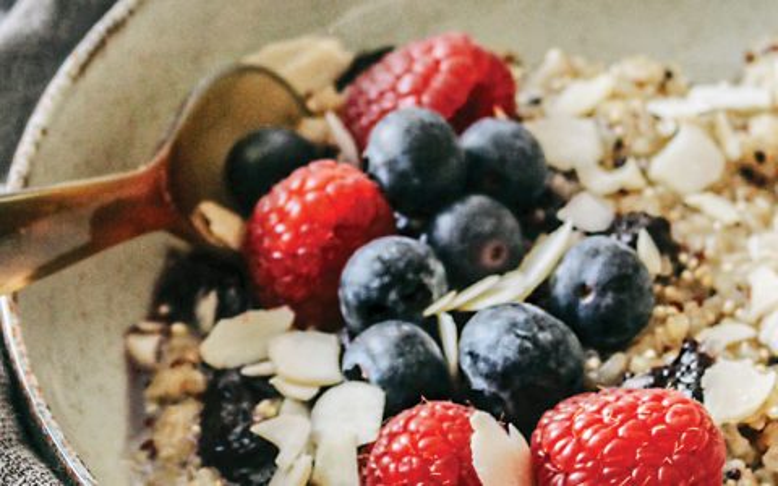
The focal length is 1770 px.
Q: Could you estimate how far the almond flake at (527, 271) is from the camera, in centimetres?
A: about 22.9 centimetres
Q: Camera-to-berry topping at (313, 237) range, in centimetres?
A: about 22.7 centimetres
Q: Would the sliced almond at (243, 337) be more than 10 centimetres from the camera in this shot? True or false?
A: true
